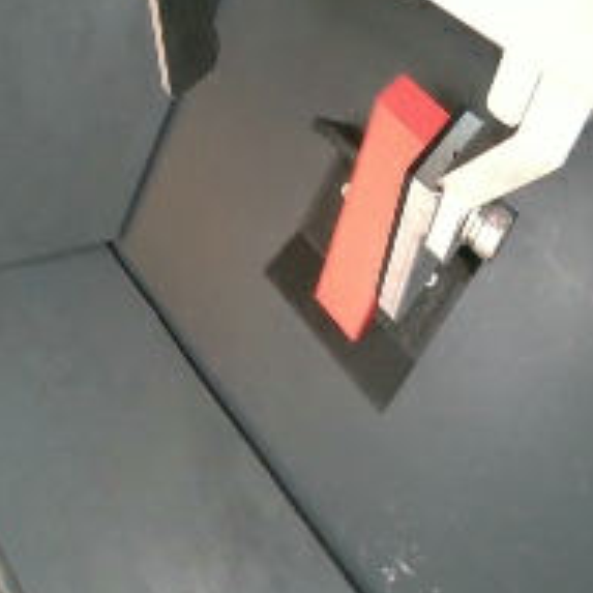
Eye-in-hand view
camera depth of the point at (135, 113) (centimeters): 43.1
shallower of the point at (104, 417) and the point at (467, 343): point at (467, 343)
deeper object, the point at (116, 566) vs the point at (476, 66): point at (116, 566)
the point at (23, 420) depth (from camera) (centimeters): 43.3
